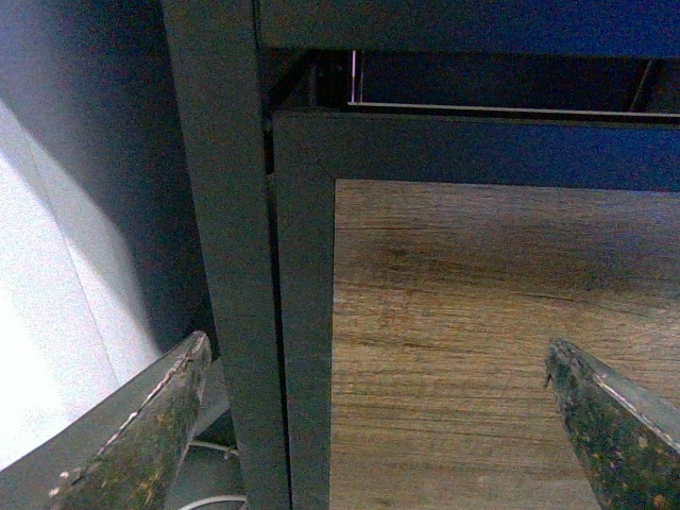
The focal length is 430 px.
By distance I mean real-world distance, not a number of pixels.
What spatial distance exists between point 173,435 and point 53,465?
0.024m

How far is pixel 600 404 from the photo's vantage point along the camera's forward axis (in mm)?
81

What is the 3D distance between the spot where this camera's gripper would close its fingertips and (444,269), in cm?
11.4

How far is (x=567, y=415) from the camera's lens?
0.299 feet

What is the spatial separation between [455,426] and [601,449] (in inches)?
8.27

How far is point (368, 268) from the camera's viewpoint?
0.208 m

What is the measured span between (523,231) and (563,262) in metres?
0.029

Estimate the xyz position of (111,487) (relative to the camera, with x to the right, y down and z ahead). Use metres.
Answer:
(-0.035, 0.035, 0.065)

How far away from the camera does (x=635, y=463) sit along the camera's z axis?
7.3 centimetres

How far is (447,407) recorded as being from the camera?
0.267 meters

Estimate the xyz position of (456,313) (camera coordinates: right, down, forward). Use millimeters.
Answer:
(62, 29, 223)

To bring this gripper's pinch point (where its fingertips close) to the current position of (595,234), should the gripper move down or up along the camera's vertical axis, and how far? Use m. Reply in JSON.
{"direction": "up", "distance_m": 0.032}

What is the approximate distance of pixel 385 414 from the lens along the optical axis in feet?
0.901

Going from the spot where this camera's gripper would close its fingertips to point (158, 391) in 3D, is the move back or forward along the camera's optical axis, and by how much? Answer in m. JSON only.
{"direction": "back", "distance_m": 0.025}

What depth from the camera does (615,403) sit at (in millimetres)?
77

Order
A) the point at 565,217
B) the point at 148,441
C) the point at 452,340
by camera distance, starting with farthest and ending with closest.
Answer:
the point at 452,340
the point at 565,217
the point at 148,441

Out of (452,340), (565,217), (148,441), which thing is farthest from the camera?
(452,340)

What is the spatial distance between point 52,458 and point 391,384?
215 millimetres

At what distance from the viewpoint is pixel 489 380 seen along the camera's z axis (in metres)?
0.251

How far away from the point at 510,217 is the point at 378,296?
0.075 metres

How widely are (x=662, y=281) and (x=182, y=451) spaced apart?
0.221m

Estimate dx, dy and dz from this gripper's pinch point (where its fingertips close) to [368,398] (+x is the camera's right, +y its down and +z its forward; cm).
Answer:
(0.9, 6.7, 16.4)

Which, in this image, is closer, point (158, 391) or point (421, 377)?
point (158, 391)

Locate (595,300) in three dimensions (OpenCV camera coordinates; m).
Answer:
(0.129, 0.021, 0.211)

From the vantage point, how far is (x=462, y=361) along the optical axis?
24.3cm

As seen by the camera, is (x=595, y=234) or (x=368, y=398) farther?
(x=368, y=398)

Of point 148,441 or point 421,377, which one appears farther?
point 421,377
